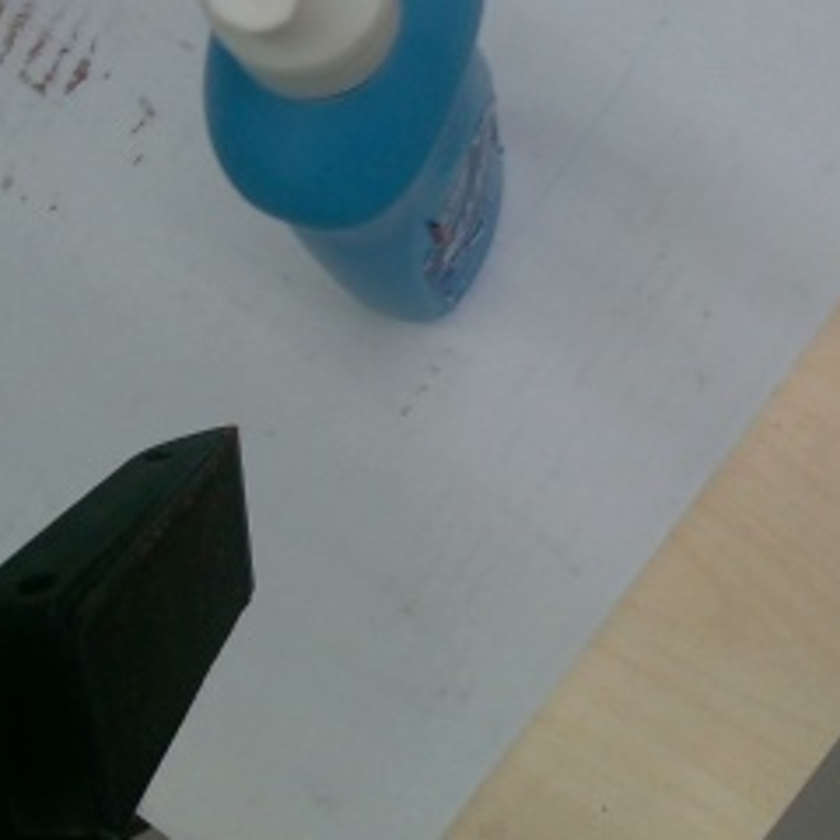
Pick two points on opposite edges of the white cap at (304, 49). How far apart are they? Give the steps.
Actual size ≈ 2.7 cm
Edges: (229, 49), (386, 49)
Apparent size = 386 - 229 = 157 px
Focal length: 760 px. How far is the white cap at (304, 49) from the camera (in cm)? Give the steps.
Depth = focal length · actual size / apparent size = 760 · 2.7 / 157 = 13.1 cm
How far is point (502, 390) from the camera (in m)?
0.31
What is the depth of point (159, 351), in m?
0.32
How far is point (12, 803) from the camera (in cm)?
6.3
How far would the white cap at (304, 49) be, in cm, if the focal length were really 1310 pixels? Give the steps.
Depth = focal length · actual size / apparent size = 1310 · 2.7 / 157 = 22.5 cm
